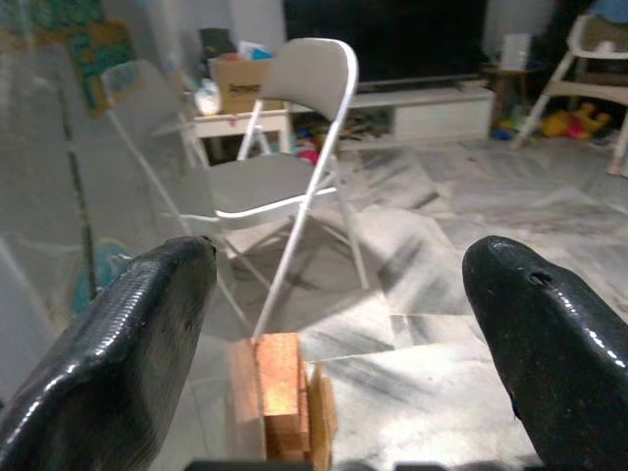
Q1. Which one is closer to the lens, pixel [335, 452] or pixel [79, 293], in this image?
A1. Pixel [79, 293].

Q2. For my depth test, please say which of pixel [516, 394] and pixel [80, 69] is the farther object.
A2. Pixel [80, 69].

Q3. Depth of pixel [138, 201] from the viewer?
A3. ~27.8cm.

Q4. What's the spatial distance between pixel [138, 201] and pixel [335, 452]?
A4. ~74.7cm.

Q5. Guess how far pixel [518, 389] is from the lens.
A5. ~7.6cm.

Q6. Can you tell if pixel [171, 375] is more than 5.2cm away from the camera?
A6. Yes.

